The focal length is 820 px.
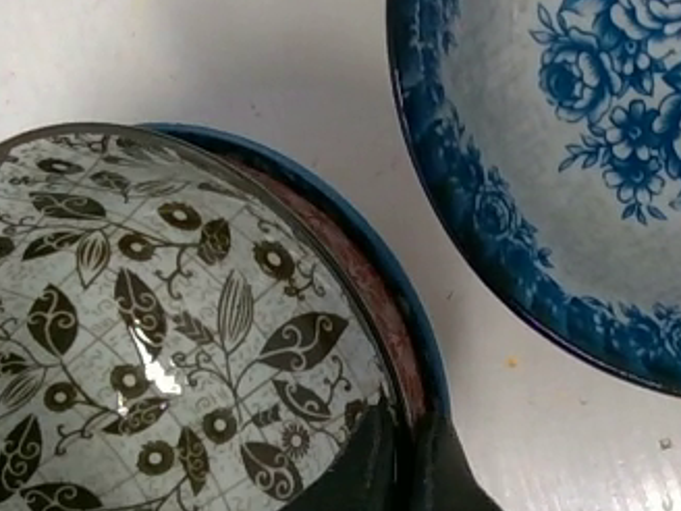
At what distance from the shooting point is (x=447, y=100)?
13.3 centimetres

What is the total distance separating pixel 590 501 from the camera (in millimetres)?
197

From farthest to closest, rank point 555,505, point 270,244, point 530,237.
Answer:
point 555,505 → point 270,244 → point 530,237

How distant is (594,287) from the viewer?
0.14 metres

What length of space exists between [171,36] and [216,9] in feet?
0.05

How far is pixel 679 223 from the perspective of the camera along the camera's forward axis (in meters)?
0.16

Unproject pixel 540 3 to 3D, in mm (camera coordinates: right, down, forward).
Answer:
(37, -47, 152)

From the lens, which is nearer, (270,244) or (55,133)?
(55,133)

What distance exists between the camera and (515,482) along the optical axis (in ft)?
0.67

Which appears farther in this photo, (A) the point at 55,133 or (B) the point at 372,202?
(B) the point at 372,202

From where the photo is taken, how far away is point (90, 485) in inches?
7.89

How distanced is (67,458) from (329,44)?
119mm

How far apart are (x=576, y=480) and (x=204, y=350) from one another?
98 millimetres

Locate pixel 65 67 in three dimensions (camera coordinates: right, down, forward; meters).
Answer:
(-0.074, -0.051, 0.240)

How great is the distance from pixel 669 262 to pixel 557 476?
0.07 metres

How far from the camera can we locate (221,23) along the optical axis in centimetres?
22.1

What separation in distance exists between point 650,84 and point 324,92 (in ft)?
0.28

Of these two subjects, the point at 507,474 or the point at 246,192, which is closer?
the point at 246,192

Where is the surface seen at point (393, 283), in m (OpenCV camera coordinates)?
(0.010, 0.006, 0.156)

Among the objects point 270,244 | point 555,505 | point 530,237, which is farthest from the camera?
point 555,505

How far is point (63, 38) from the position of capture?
0.24 m

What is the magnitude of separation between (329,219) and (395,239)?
5.6 cm

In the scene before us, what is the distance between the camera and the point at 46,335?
196mm
